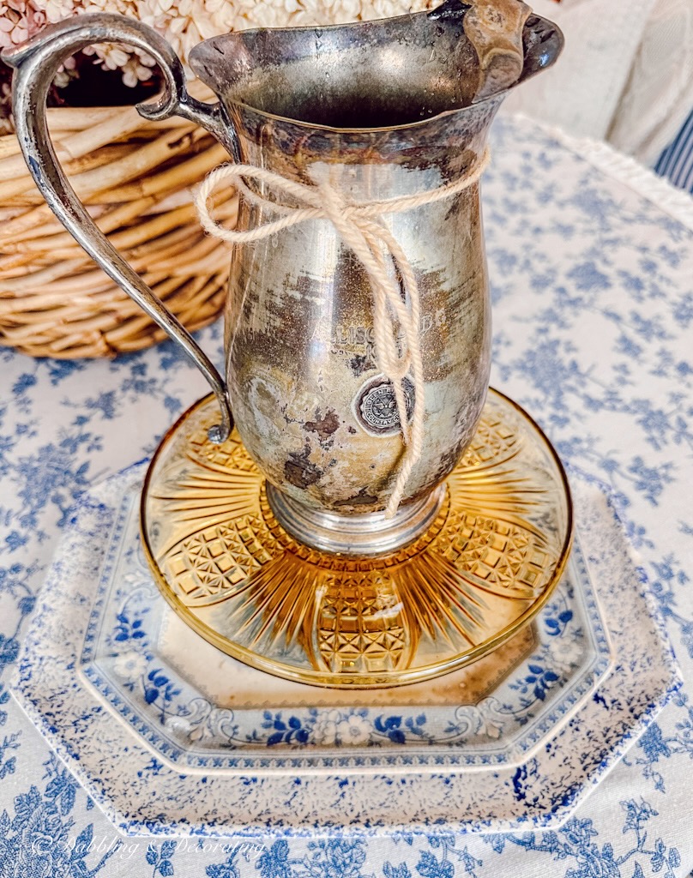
what is distance of the blue and white octagonal platter seen at column 330, row 738 to the camera
Answer:
Approx. 0.554 m.
what is distance of the amber glass cake plate to the camera
Answer:
Approx. 0.587 m.
what is distance of the twine bow to the camera
Answer:
Approx. 0.462 m.
what is distance of point column 464, row 490 to the camera
Answer:
Approx. 0.645 m.
what is distance of point column 657, row 458 to the camera
Answer:
Approx. 0.710 m.
